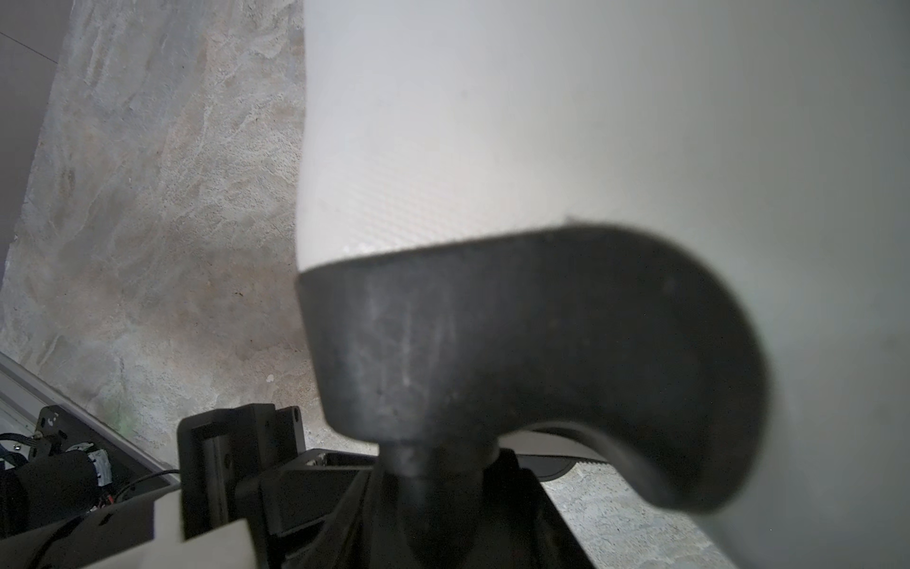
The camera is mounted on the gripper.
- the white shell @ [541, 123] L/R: Right.
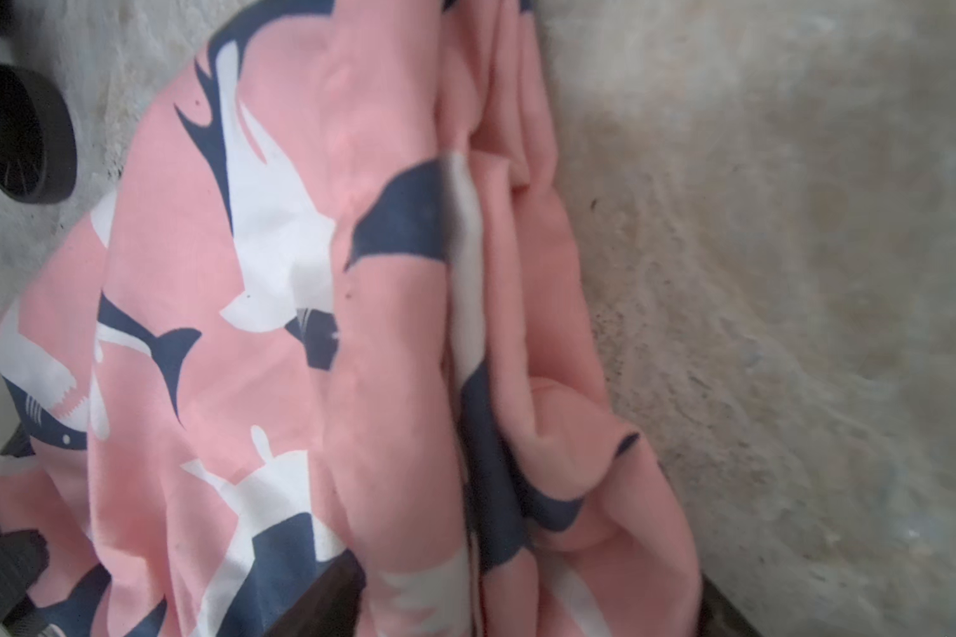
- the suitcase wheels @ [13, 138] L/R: Left.
